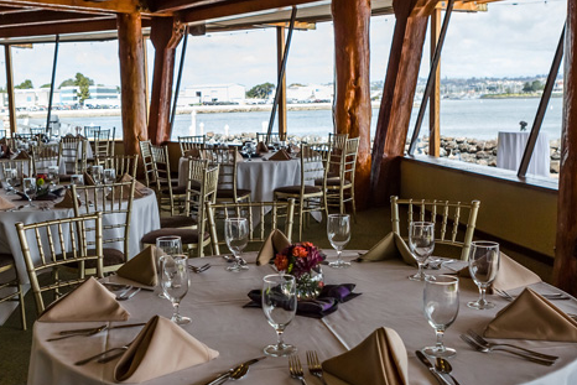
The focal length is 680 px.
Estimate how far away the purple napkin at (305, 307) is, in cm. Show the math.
Edge pixels: (247, 302), (359, 295)
Actual span ~ 36.5 cm
Span in pixels = sqrt((359 - 247)**2 + (302 - 295)**2) = 112 px
Distance from the camera = focal length * actual span / span in pixels = 680 * 36.5 / 112 = 221.6 cm
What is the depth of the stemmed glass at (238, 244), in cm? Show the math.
Edge pixels: (236, 217), (236, 271)
Actual span ~ 20.7 cm
Span in pixels = 271 - 217 = 54 px
Distance from the camera = focal length * actual span / span in pixels = 680 * 20.7 / 54 = 260.7 cm
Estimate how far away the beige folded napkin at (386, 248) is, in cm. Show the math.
Edge pixels: (356, 259), (416, 263)
Actual span ~ 24.1 cm
Span in pixels = sqrt((416 - 356)**2 + (263 - 259)**2) = 60 px
Distance from the camera = focal length * actual span / span in pixels = 680 * 24.1 / 60 = 273.1 cm
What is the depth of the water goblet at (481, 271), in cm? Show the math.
Edge pixels: (484, 241), (481, 309)
Actual span ~ 20.7 cm
Span in pixels = sqrt((484 - 481)**2 + (309 - 241)**2) = 68 px
Distance from the camera = focal length * actual span / span in pixels = 680 * 20.7 / 68 = 207.0 cm
